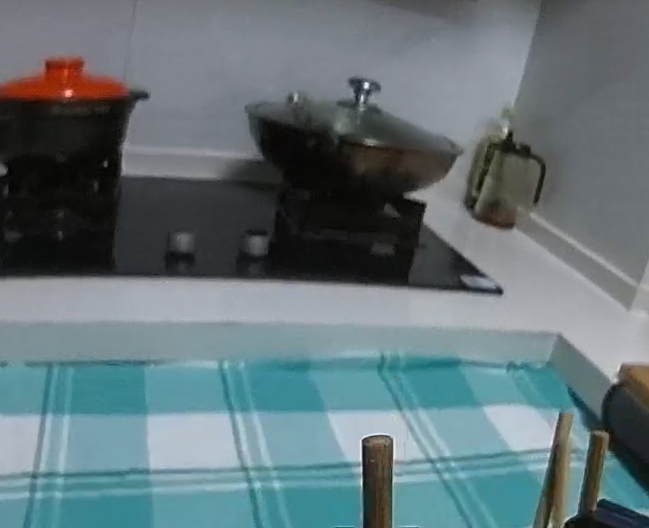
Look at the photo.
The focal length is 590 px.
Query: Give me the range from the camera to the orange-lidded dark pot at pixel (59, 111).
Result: Approx. 66.5 centimeters.
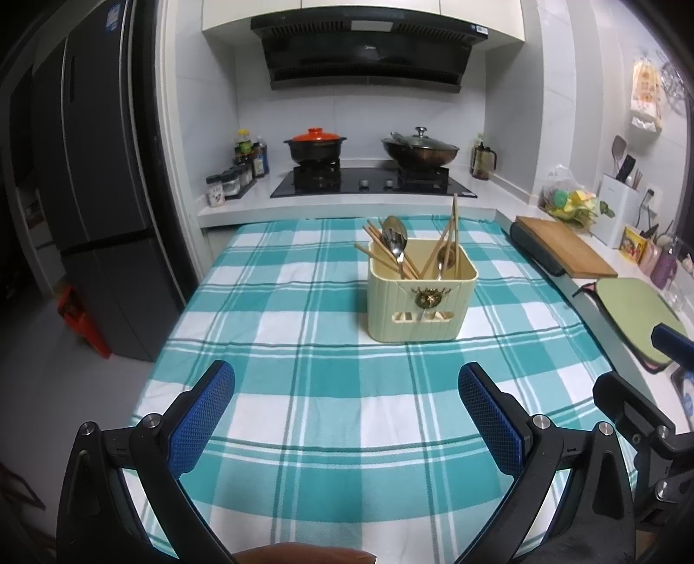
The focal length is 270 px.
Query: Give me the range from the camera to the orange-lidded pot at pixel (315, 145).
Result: Approx. 88.6 centimeters.
